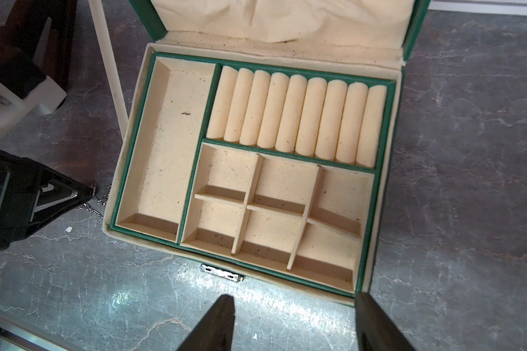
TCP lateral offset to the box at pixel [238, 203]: 4.5 centimetres to the left
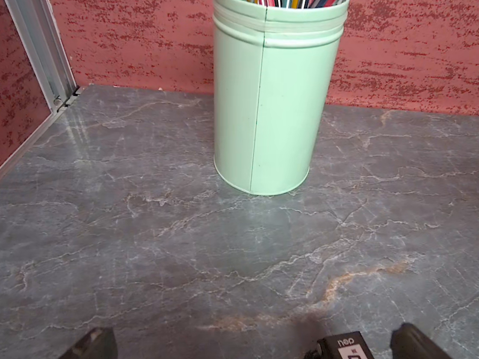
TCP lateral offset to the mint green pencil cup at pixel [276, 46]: 1.6 centimetres to the right
